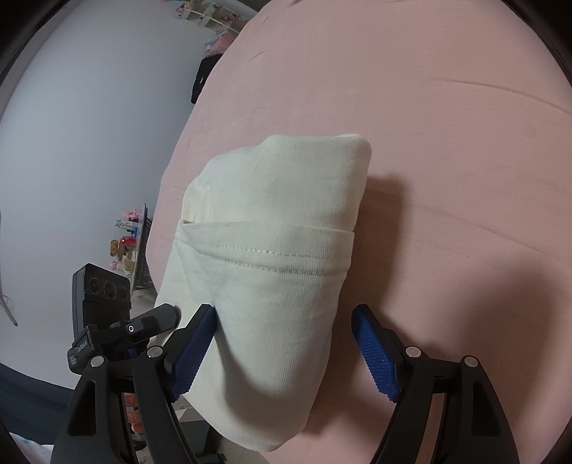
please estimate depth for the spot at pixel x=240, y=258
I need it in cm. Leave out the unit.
9.4
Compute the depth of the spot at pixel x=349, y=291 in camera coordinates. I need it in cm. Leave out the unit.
12.7
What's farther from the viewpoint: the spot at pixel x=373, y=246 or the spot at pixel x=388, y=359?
spot at pixel x=373, y=246
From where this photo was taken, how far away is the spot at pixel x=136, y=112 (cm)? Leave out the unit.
135.3
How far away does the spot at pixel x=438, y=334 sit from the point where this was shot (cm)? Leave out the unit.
8.3
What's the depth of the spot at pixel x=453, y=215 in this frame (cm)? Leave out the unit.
8.6
